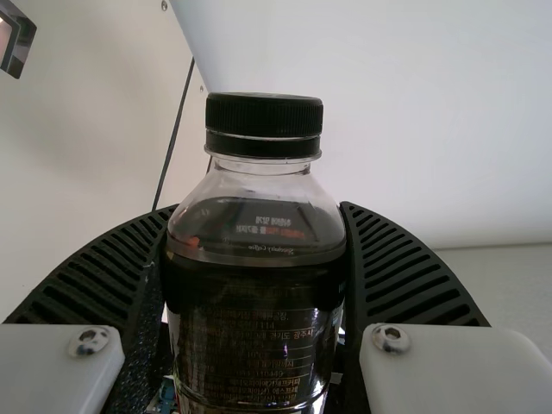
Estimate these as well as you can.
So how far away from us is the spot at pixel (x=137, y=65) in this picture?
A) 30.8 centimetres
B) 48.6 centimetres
B
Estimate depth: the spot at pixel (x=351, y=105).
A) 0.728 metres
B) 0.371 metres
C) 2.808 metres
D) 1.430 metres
A
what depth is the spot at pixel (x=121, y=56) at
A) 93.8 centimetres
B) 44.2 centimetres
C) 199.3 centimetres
B
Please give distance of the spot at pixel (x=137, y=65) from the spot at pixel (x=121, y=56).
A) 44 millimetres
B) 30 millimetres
A
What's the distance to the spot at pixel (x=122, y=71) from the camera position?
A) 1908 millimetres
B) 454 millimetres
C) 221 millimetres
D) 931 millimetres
B
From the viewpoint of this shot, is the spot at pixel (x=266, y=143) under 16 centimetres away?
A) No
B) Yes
B
